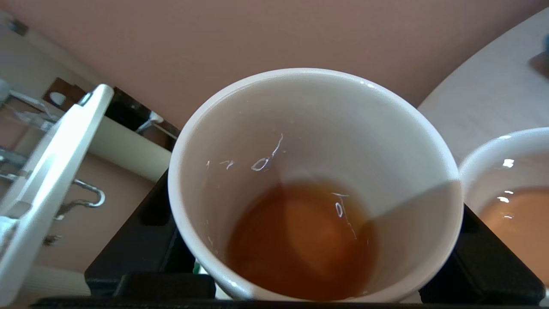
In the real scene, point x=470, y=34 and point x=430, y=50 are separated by 4.5 cm, point to point.
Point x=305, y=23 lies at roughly 31.3 cm from the camera.
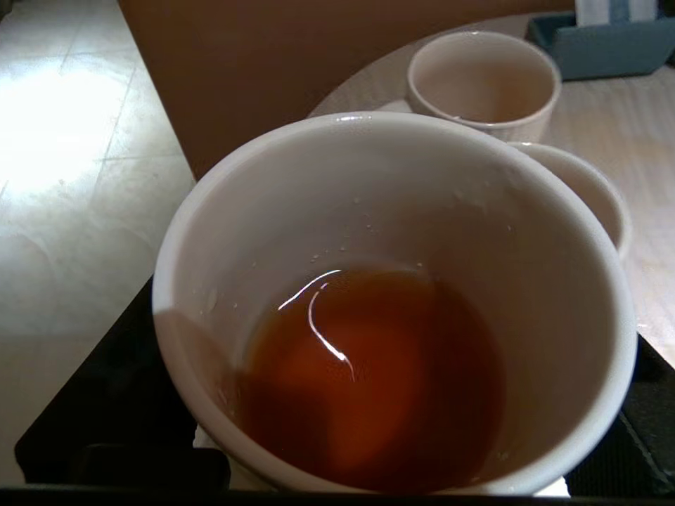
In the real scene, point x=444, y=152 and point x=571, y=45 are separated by 41.2 cm, point to point.
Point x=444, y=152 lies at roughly 8.7 cm from the camera.
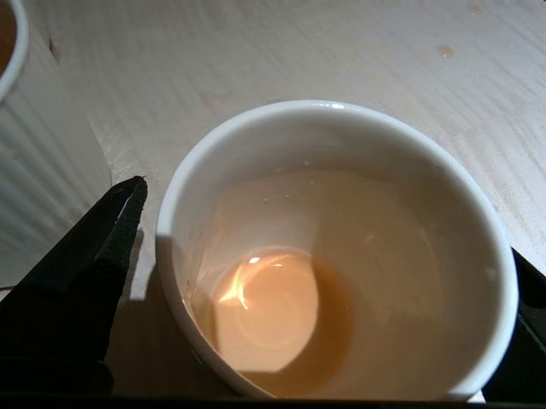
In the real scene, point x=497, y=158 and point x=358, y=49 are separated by 12.1 cm, point to point.
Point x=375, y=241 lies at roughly 13.8 cm from the camera.
